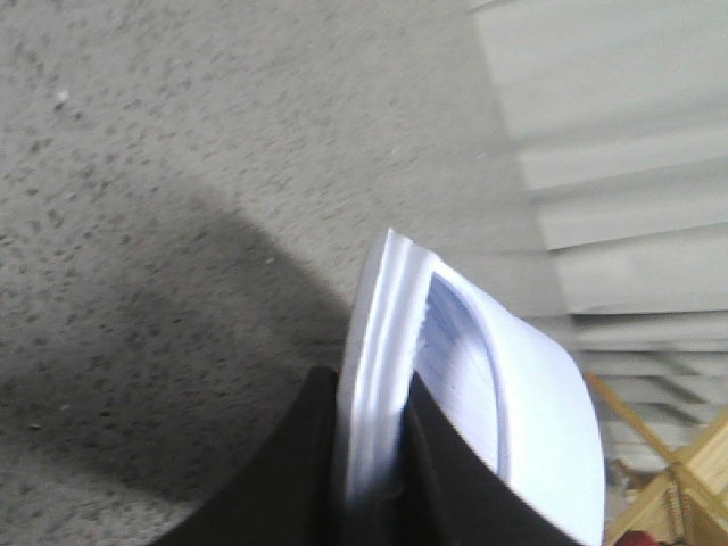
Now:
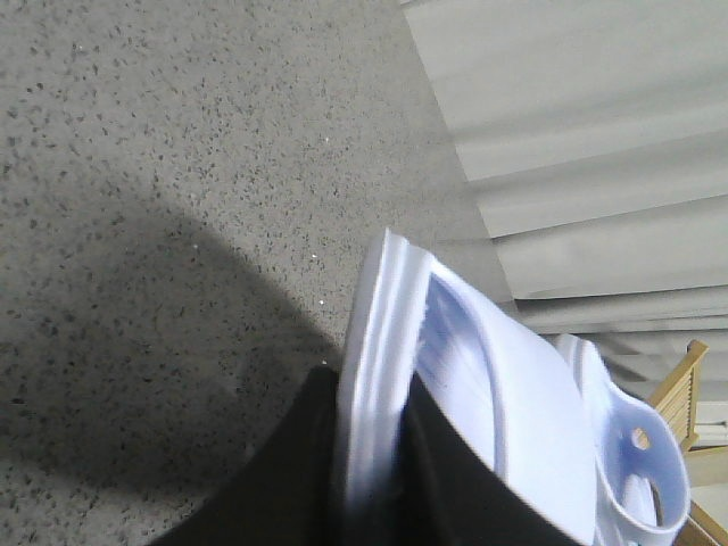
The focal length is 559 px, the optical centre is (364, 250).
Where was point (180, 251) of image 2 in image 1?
[256, 265]
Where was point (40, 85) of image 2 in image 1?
[137, 102]
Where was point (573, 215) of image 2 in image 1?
[639, 229]
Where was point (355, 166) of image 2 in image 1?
[421, 177]
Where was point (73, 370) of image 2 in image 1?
[156, 384]
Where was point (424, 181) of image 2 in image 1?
[486, 191]
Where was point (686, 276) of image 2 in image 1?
out of view
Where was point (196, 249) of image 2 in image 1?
[269, 263]
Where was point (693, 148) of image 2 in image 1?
out of view
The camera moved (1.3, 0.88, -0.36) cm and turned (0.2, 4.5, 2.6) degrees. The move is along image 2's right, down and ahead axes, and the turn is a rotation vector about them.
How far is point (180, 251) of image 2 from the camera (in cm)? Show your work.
Same point in image 1: (256, 265)
Lens distortion: small
Without the rotation = (256, 265) rotated by (-0.2, -4.5, -2.6) degrees = (211, 273)
Disparity in x = 211 - 180 = 31 px
Pixels from centre = 211 - 364 = -153 px
Depth = (focal length * move right - pixels from centre * move ahead) / disparity = (559 * 1.3 - (-153) * (-0.36)) / 31 = (726.7 - 55.08) / 31 = 671.62 / 31 = 21.7 cm
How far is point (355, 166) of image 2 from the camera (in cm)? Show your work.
Same point in image 1: (421, 177)
Lens distortion: small
Without the rotation = (421, 177) rotated by (-0.2, -4.5, -2.6) degrees = (374, 178)
Disparity in x = 374 - 355 = 19 px
Pixels from centre = 374 - 364 = 10 px
Depth = (focal length * move right - pixels from centre * move ahead) / disparity = (559 * 1.3 - 10 * (-0.36)) / 19 = (726.7 - (-3.6)) / 19 = 730.3 / 19 = 38.4 cm
